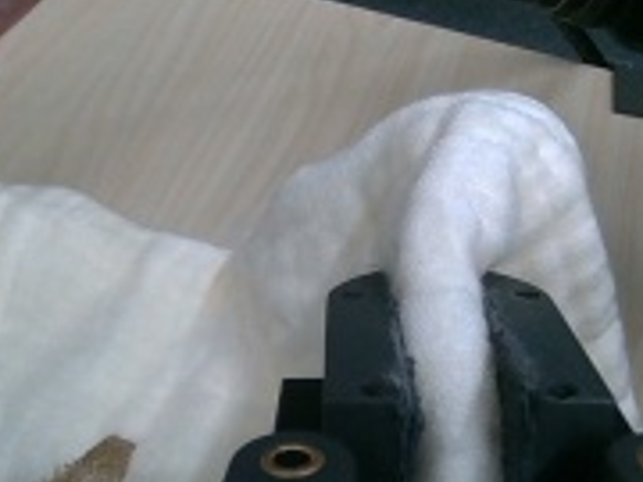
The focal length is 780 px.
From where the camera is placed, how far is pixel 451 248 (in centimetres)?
10.0

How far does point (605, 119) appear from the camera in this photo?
17.49 inches

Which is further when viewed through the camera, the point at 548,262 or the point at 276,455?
the point at 548,262

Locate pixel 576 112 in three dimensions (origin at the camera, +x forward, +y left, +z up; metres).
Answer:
(0.448, -0.149, 0.075)

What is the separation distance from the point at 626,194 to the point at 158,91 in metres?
0.26

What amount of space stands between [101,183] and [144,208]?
1.15 inches

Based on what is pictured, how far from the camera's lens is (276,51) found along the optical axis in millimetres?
469

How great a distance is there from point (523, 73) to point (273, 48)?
15.1cm

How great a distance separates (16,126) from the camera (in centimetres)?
41.5

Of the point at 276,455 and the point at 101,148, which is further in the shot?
the point at 101,148

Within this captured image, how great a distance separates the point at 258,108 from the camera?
434 millimetres

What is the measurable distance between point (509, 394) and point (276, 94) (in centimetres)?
37.6

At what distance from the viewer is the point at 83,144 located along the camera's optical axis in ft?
1.34

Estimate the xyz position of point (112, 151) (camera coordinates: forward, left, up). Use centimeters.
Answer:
(40.6, 10.6, 4.5)

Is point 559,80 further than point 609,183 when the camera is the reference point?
Yes

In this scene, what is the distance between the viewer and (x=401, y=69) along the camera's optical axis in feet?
1.52

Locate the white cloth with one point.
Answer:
(51, 326)

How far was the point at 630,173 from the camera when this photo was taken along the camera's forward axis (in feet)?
1.36
